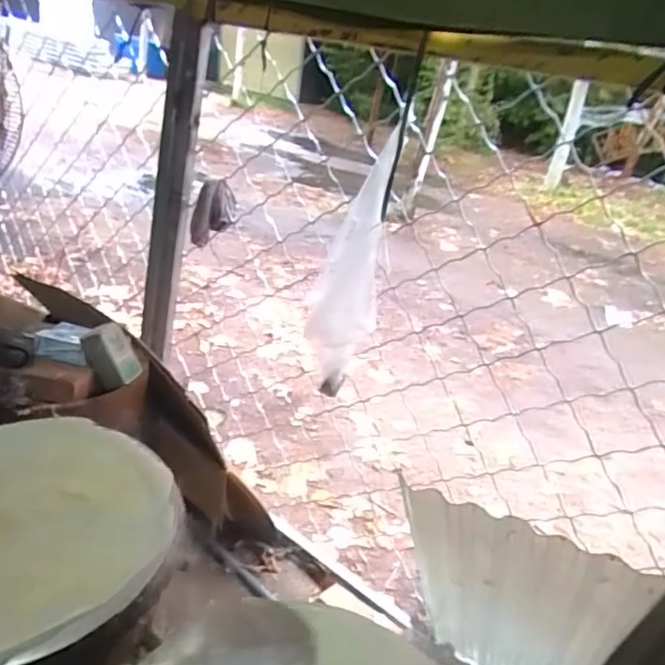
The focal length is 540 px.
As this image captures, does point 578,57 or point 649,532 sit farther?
point 649,532

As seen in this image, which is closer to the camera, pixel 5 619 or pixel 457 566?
pixel 5 619

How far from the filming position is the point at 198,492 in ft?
4.218

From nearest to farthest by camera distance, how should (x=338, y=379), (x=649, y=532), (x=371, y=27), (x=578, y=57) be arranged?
(x=578, y=57), (x=371, y=27), (x=338, y=379), (x=649, y=532)

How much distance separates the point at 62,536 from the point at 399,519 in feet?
4.793

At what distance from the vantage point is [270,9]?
1229 mm

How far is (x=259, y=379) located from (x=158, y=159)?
1.193 metres

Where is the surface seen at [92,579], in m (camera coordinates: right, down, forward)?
(-0.274, 0.282, 0.619)

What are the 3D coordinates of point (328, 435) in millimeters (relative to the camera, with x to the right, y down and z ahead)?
(-17, 440, 2314)

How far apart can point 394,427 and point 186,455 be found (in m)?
1.381

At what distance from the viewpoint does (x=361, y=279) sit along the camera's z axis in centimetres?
131.3

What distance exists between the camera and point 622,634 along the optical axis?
82.8cm

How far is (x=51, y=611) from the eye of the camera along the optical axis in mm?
588

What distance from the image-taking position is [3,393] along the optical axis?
3.288 ft

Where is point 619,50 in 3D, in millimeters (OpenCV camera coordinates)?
(490, -482, 927)

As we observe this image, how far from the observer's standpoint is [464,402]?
2.693m

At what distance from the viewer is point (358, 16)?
1.135m

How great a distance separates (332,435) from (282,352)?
2.115ft

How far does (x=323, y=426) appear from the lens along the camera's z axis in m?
2.357

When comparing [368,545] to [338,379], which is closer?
[338,379]

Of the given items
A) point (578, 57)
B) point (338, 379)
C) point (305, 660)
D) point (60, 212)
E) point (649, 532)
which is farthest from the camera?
point (60, 212)

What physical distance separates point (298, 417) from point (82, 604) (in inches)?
69.93

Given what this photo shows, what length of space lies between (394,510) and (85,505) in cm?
143.6
